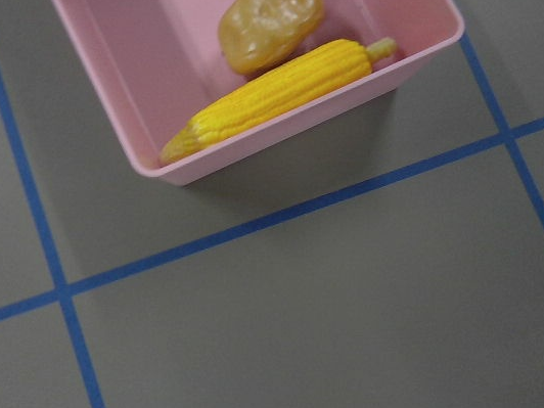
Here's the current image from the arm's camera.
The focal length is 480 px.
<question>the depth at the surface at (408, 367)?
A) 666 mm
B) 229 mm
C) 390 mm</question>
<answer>C)</answer>
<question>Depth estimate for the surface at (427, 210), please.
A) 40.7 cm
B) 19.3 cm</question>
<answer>A)</answer>
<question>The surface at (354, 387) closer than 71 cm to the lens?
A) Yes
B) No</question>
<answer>A)</answer>
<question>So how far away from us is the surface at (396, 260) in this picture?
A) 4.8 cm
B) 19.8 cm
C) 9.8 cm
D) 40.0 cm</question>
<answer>D)</answer>
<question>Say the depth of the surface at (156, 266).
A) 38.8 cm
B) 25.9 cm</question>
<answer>A)</answer>
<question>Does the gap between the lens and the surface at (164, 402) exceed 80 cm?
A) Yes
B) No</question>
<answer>B)</answer>
